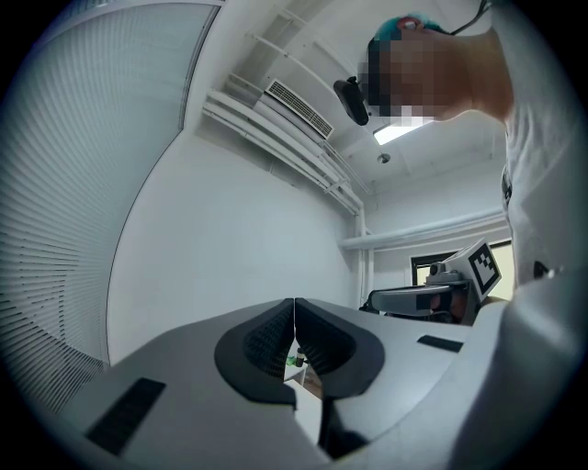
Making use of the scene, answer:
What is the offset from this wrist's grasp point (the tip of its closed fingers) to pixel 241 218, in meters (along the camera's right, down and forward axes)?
(-0.555, -0.213, 1.297)

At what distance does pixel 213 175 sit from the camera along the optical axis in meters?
1.290

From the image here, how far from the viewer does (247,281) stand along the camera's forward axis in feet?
4.305

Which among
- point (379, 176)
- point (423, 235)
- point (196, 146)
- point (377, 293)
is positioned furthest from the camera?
point (379, 176)

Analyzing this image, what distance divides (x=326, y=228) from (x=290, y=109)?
175.2 centimetres

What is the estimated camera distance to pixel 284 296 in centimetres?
153.1

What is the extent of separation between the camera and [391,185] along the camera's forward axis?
225.4 centimetres

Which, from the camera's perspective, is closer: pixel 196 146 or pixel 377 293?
pixel 377 293

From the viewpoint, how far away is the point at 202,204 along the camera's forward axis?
1.180m

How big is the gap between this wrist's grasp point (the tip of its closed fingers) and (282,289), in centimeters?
154.9

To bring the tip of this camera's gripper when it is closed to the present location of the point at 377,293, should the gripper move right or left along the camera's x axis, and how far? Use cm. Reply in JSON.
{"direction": "right", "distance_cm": 10.4}

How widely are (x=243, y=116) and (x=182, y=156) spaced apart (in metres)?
0.767

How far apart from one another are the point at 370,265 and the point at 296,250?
1369 millimetres

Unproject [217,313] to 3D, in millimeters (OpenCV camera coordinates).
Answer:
(-682, 717, 1060)

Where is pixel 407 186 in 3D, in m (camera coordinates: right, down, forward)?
(2.072, -0.859, 2.032)

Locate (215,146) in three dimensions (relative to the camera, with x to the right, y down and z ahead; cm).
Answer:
(-91.1, -103.2, 134.8)

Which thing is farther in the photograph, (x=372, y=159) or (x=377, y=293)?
(x=372, y=159)

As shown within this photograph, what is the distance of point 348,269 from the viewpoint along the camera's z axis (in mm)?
2491

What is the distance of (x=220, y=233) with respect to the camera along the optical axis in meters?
1.241

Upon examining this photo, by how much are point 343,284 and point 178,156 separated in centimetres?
291.1

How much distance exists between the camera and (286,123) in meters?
1.258

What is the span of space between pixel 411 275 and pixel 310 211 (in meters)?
1.974

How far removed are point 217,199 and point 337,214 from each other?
2.105 meters

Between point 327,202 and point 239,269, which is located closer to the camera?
point 239,269

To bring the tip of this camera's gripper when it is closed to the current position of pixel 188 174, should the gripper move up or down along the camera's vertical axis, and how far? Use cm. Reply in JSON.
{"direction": "up", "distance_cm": 64.0}

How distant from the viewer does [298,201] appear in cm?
200.2

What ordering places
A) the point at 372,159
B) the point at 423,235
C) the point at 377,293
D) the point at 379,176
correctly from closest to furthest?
the point at 377,293
the point at 423,235
the point at 372,159
the point at 379,176
